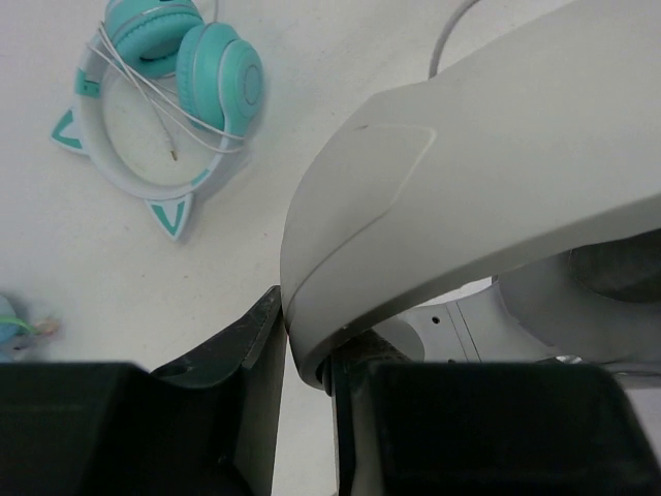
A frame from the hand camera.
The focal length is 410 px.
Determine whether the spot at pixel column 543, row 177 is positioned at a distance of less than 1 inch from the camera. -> No.
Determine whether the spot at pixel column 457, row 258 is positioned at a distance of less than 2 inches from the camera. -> No.
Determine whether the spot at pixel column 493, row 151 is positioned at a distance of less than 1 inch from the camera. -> No.
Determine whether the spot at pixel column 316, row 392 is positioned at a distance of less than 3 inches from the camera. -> Yes.
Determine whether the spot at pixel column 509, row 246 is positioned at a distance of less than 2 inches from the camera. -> No.
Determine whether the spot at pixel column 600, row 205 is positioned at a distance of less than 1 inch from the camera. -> No.
